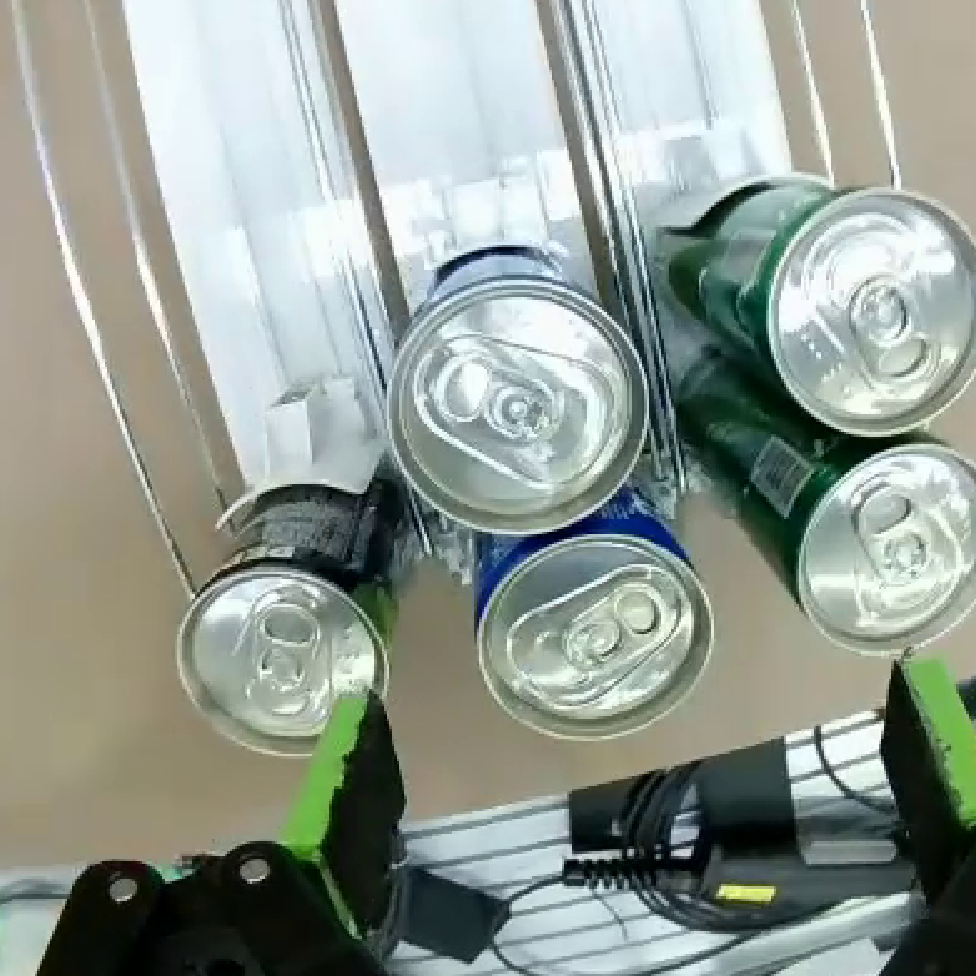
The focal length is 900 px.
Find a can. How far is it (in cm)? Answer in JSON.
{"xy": [597, 627], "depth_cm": 19.2}
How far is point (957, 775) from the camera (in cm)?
11.1
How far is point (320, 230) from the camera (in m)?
0.289
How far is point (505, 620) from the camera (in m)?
0.190
